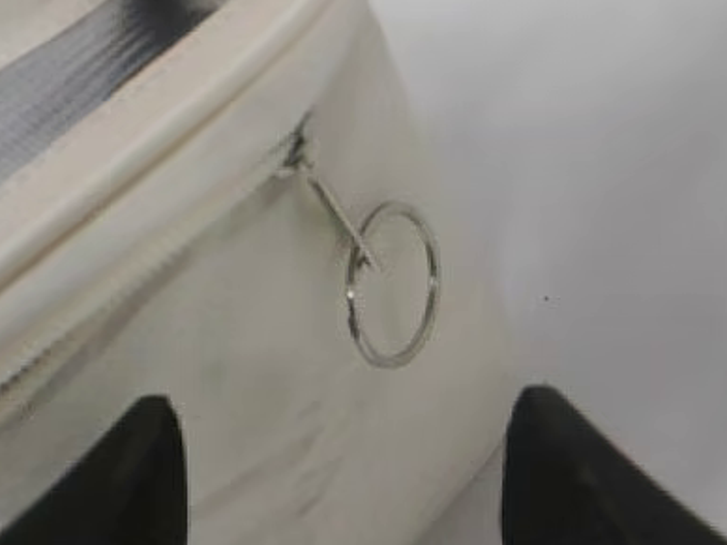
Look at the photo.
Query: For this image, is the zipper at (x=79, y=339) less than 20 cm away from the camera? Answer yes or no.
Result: Yes.
